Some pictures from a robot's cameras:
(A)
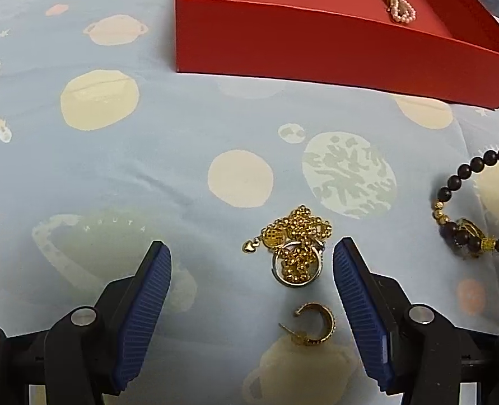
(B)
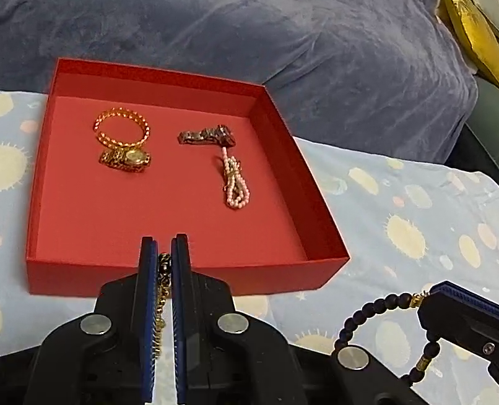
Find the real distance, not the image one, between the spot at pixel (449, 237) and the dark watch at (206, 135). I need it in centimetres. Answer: roughly 36.1 cm
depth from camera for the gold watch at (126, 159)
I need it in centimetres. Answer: roughly 33.0 cm
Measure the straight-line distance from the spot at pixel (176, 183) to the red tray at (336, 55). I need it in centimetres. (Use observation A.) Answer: roughly 11.1 cm
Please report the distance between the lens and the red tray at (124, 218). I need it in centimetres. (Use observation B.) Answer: roughly 30.6 cm
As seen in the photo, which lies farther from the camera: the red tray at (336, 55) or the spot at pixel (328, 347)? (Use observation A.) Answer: the red tray at (336, 55)
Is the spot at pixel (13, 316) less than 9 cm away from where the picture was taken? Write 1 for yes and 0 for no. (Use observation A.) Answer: 0
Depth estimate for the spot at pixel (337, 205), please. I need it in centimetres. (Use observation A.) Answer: roughly 15.8 cm
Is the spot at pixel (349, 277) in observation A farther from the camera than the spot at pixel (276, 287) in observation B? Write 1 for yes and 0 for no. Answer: 0
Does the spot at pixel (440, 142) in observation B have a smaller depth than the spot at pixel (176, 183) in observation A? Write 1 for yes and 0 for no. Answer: 0
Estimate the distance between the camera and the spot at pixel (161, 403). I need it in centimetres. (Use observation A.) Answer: roughly 10.9 cm
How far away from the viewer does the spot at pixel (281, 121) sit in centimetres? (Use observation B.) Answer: roughly 40.7 cm
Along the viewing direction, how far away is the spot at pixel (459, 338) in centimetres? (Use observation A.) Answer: roughly 6.8 cm
